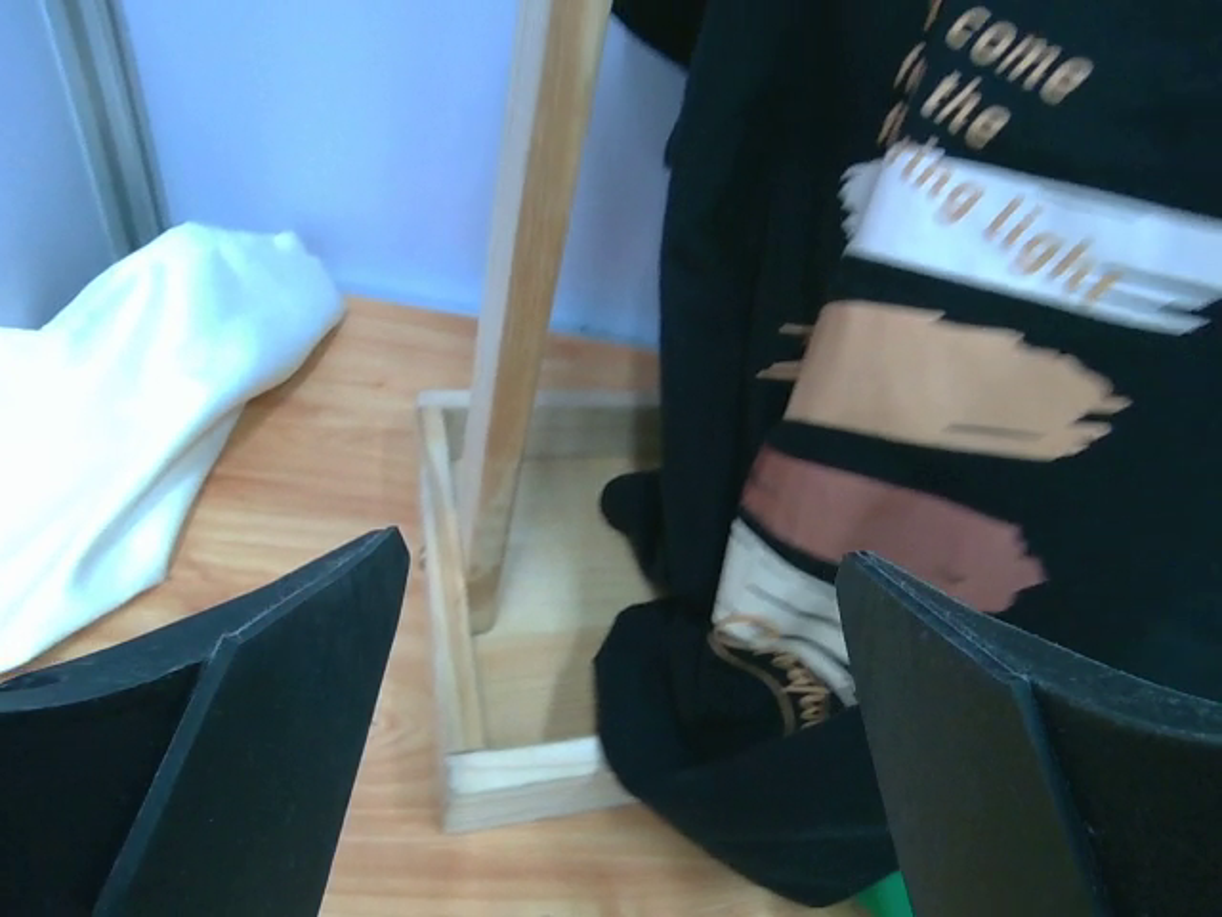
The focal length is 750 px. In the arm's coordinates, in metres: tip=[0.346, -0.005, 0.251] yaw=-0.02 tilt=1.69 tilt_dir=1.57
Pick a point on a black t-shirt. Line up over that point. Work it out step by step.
Black t-shirt: pixel (955, 287)
Where the gripper would land: (502, 914)
Offset right in the picture ≈ 0.105 m
Offset up in the picture ≈ 0.118 m
Picture right, in the arm's axes = (cos(yaw), sin(yaw)) = (cos(-0.02), sin(-0.02)) = (1.000, -0.020)
Picture up, in the arm's axes = (-sin(yaw), cos(yaw)) = (0.020, 1.000)
Move = offset right × picture right + offset up × picture up = 0.105 × (1.000, -0.020) + 0.118 × (0.020, 1.000) = (0.107, 0.116) m
Target = tip + move = (0.346, -0.005) + (0.107, 0.116) = (0.453, 0.111) m
Distance to move = √(0.107² + 0.116²) = 0.158 m
Lined up before the move (within 0.02 m)? 0.158 ≥ 0.02, so no
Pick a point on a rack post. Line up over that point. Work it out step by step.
Rack post: pixel (526, 287)
Where the gripper would land: (502, 914)
Offset right in the picture ≈ -0.030 m (measured parallel to the ground, though from here the point appears right of the landing spot)
Offset up in the picture ≈ 0.124 m
Picture right, in the arm's axes = (cos(yaw), sin(yaw)) = (cos(-0.02), sin(-0.02)) = (1.000, -0.020)
Picture up, in the arm's axes = (-sin(yaw), cos(yaw)) = (0.020, 1.000)
Move = offset right × picture right + offset up × picture up = -0.030 × (1.000, -0.020) + 0.124 × (0.020, 1.000) = (-0.028, 0.125) m
Target = tip + move = (0.346, -0.005) + (-0.028, 0.125) = (0.318, 0.120) m
Distance to move = √((-0.028)² + 0.125²) = 0.128 m
Lined up before the move (within 0.02 m)? 0.128 ≥ 0.02, so no
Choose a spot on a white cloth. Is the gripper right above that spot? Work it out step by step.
White cloth: pixel (136, 402)
Where the gripper would land: (502, 914)
Offset right in the picture ≈ -0.234 m
Offset up in the picture ≈ 0.215 m
Picture right, in the arm's axes = (cos(yaw), sin(yaw)) = (cos(-0.02), sin(-0.02)) = (1.000, -0.020)
Picture up, in the arm's axes = (-sin(yaw), cos(yaw)) = (0.020, 1.000)
Move = offset right × picture right + offset up × picture up = -0.234 × (1.000, -0.020) + 0.215 × (0.020, 1.000) = (-0.230, 0.220) m
Target = tip + move = (0.346, -0.005) + (-0.230, 0.220) = (0.116, 0.215) m
Distance to move = √((-0.230)² + 0.220²) = 0.318 m
Lined up (within 0.02 m)? 0.318 ≥ 0.02, so no
